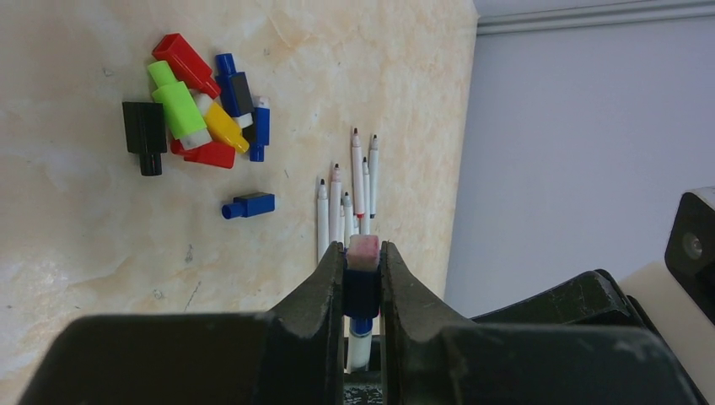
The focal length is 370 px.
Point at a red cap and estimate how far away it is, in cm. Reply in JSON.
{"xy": [172, 51], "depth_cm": 16.7}
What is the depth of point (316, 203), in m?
0.307
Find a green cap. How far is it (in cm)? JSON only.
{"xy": [159, 71], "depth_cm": 16.6}
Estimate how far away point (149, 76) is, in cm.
17.0
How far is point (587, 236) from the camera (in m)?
0.673
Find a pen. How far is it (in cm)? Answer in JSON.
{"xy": [358, 190], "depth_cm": 35.4}
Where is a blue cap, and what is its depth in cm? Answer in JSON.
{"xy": [224, 59], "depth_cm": 19.7}
